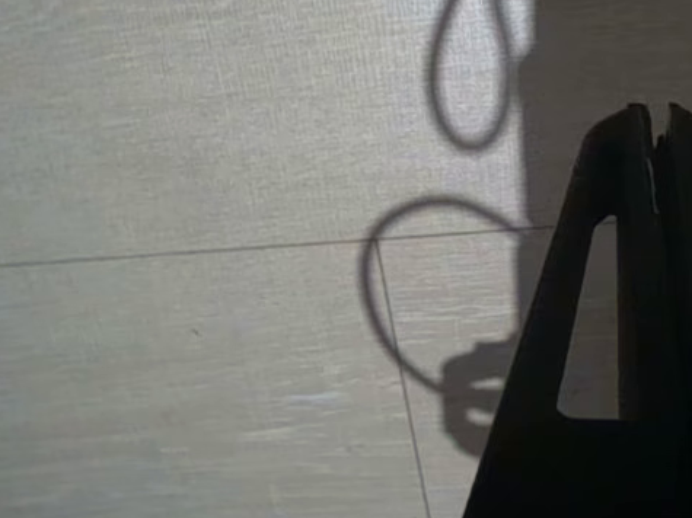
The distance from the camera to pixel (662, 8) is 0.406 m.
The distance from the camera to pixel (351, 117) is 0.466 m.
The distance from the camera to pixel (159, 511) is 0.613 m.
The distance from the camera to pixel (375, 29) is 0.444 m.
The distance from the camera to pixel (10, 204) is 0.534 m.
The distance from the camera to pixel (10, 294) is 0.561 m.
